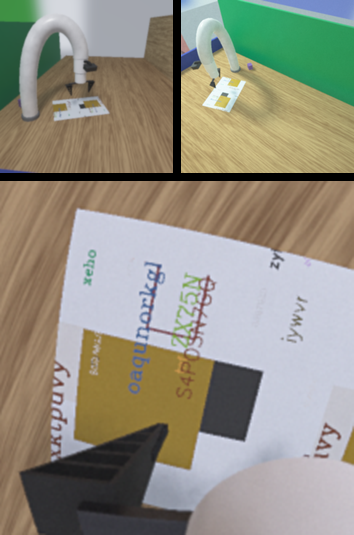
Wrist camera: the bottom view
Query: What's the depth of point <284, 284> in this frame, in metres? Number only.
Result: 0.241
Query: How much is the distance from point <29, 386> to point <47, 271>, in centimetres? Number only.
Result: 8.9
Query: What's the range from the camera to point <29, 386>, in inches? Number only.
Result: 11.6
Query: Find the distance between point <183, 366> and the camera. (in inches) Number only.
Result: 10.5
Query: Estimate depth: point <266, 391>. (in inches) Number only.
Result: 10.3
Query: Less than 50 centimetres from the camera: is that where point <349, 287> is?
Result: Yes
